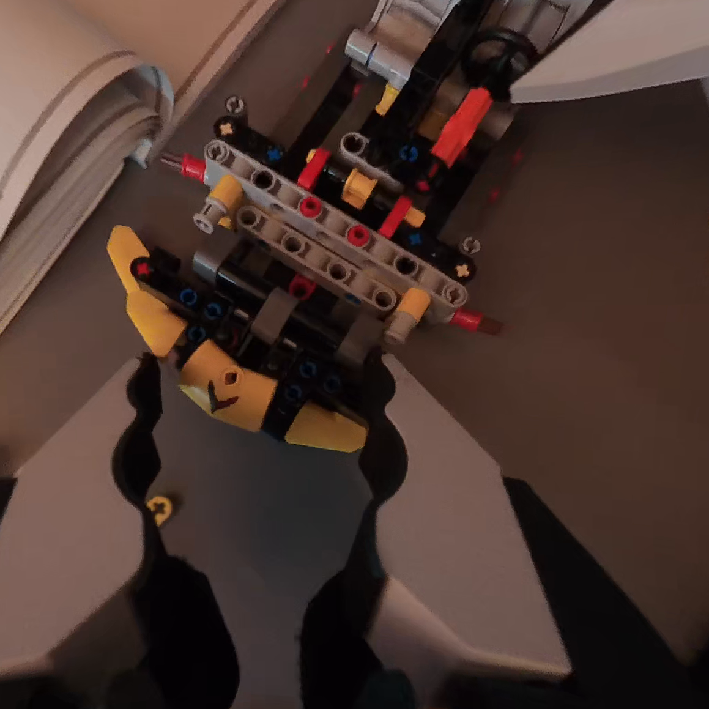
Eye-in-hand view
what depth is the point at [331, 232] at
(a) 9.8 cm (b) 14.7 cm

b

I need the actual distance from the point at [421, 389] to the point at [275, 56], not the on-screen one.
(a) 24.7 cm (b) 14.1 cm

b

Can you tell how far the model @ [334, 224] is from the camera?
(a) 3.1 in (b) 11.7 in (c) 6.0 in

c

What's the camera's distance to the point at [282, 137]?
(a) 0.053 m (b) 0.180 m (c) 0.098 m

b

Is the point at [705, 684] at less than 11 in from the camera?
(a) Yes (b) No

a

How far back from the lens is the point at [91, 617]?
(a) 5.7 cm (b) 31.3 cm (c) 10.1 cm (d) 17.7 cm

a

